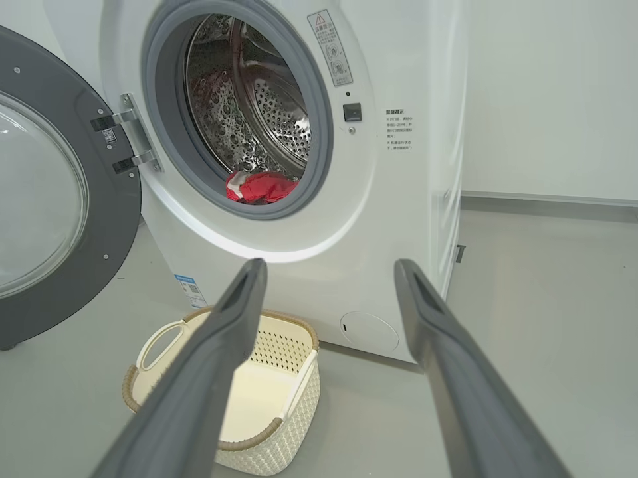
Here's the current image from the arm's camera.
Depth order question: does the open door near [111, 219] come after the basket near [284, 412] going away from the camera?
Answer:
Yep
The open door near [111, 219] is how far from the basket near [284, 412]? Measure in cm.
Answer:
My estimate is 39.6cm.
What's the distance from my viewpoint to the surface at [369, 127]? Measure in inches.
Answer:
That's 14.4in.
